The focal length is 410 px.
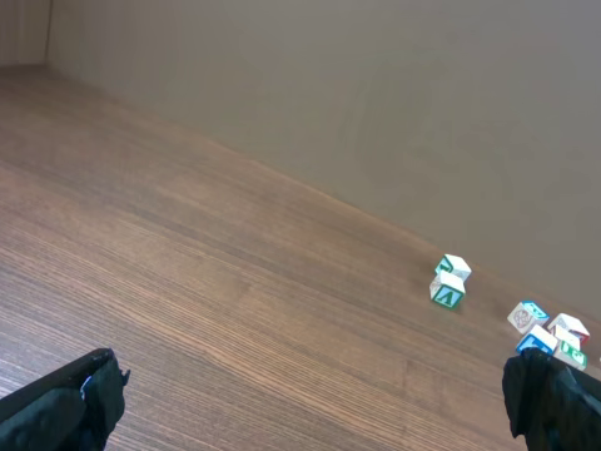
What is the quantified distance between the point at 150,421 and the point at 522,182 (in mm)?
541

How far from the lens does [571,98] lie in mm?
499

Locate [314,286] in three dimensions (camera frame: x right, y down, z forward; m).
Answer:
(0.015, 0.063, 0.424)

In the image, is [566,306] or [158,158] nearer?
[158,158]

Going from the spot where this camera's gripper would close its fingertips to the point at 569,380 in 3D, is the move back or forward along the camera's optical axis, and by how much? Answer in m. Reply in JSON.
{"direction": "back", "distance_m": 0.021}

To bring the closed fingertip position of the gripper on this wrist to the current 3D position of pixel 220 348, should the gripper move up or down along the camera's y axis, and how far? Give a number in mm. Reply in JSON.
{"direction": "down", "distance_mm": 61}

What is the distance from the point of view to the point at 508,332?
0.490m

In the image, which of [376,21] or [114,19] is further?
[114,19]

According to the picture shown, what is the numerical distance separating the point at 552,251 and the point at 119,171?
60.5 centimetres

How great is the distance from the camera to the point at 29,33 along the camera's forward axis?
611mm

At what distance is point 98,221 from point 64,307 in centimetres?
11.3

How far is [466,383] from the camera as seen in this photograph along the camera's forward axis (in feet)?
1.249

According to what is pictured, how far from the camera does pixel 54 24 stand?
24.84 inches

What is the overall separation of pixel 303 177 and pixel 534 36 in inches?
14.07

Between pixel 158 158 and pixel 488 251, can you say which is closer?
pixel 158 158

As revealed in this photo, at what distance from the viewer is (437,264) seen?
0.573 m

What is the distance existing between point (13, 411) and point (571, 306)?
73.3cm

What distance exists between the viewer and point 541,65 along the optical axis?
19.40 inches

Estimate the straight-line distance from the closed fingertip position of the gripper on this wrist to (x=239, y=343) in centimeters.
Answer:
24.2

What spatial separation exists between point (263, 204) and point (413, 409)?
11.92 inches

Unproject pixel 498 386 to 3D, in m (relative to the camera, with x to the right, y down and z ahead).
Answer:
(0.199, 0.161, 0.395)

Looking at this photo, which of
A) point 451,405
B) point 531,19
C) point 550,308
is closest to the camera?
point 451,405

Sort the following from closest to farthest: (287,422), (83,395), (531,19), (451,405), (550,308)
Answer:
(83,395) < (287,422) < (451,405) < (531,19) < (550,308)

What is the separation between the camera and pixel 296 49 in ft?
1.835

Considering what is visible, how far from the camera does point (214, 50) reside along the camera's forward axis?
58.8 cm

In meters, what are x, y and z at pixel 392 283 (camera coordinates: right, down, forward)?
(0.111, 0.070, 0.486)

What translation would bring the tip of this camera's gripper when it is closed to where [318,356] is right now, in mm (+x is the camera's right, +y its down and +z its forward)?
(12, 77, 249)
